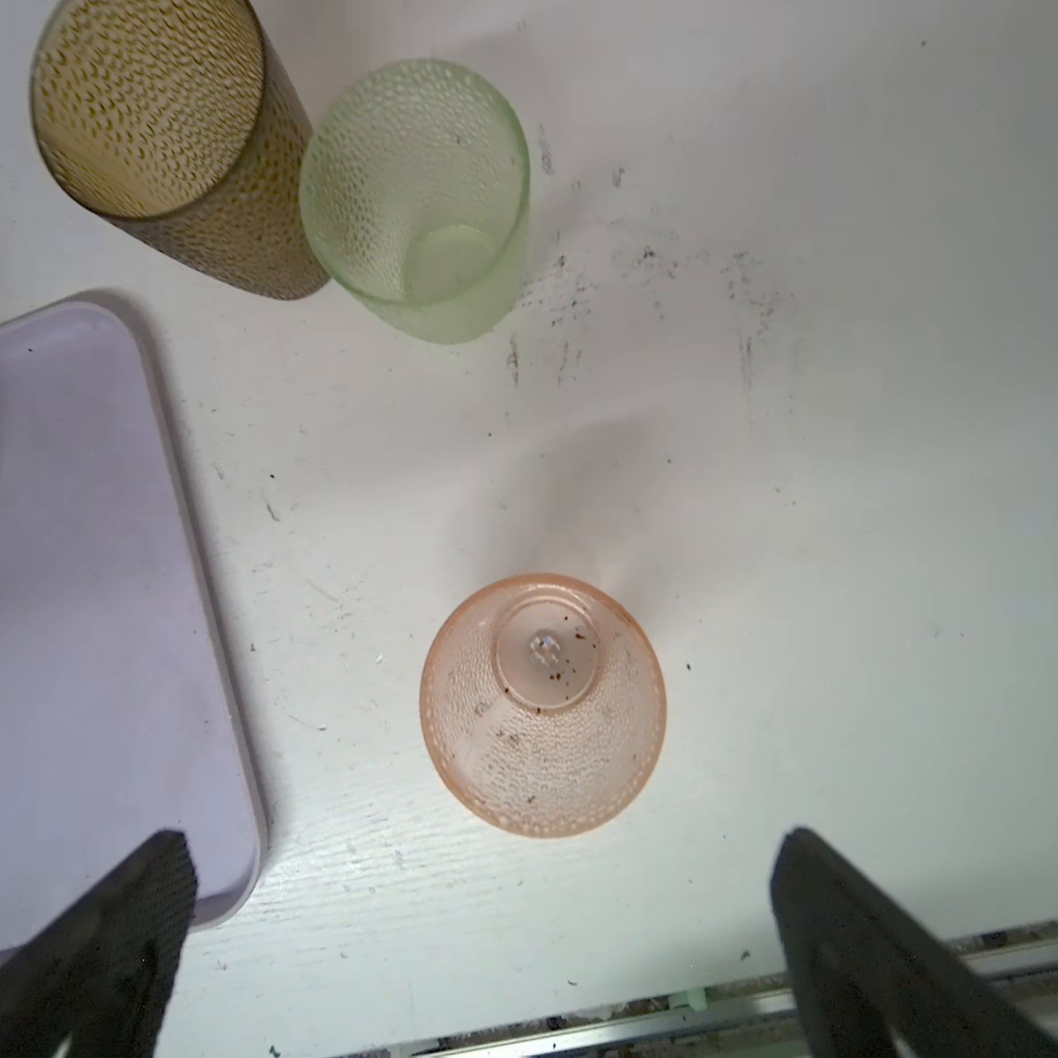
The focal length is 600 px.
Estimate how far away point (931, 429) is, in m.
0.237
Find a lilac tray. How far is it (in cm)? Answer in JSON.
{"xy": [8, 666], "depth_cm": 28.2}
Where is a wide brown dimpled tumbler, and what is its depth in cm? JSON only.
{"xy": [173, 130], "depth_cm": 22.2}
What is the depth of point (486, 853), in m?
0.257
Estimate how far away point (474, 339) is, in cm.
25.9
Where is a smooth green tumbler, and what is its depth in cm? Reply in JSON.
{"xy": [402, 134], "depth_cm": 20.7}
